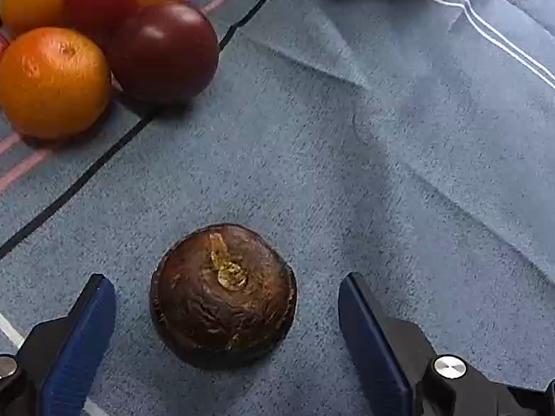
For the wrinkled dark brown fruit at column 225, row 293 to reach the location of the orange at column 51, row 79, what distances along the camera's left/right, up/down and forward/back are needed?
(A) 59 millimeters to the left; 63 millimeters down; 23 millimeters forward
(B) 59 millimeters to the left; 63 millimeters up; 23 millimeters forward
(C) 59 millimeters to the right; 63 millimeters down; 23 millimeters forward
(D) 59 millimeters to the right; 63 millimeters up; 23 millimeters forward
(B) 59 millimeters to the left; 63 millimeters up; 23 millimeters forward
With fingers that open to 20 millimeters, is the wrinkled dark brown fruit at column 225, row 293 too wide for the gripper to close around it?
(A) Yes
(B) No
(A) Yes
